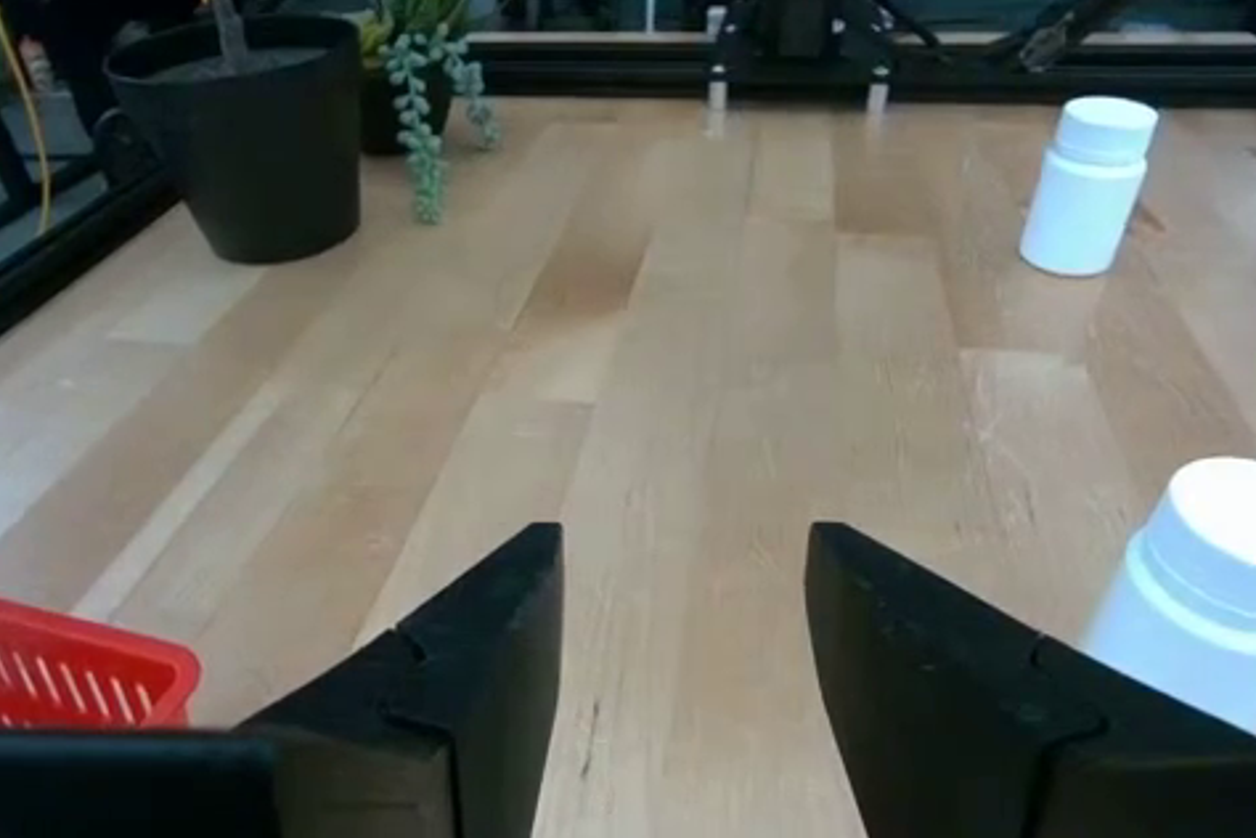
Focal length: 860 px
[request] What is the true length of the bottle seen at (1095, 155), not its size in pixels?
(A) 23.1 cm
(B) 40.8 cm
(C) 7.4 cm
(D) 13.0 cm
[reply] C
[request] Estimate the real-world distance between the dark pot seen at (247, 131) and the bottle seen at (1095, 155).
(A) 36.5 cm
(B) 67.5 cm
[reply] A
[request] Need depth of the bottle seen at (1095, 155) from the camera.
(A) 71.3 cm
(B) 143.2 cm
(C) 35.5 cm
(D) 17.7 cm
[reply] C
